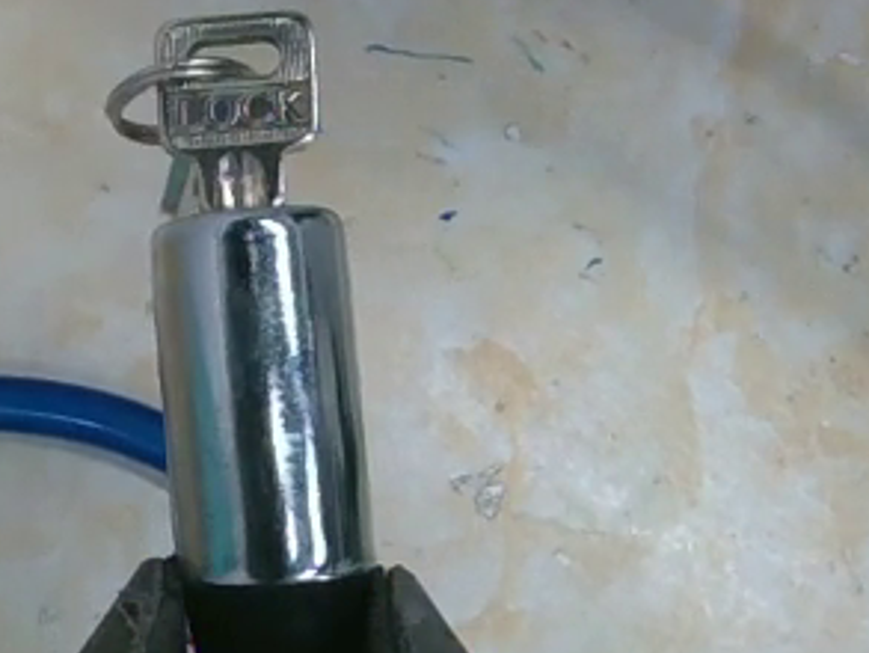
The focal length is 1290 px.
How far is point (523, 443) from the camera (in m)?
0.279
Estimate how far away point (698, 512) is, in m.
0.279
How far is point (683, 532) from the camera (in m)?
0.278
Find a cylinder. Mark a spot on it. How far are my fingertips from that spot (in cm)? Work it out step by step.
Where the fingertips would meet: at (281, 600), depth ≈ 14.9 cm
Cylinder: at (256, 336), depth ≈ 13.4 cm
Ahead = object depth - fingertip depth = 13.4 - 14.9 = -1.5 cm
Right of the fingertips ≈ -0.3 cm
Down from the fingertips ≈ -2.9 cm
Distance = √(ahead² + right² + down²) = √((-1.5)² + (-0.3)² + (-2.9)²) = 3.3 cm
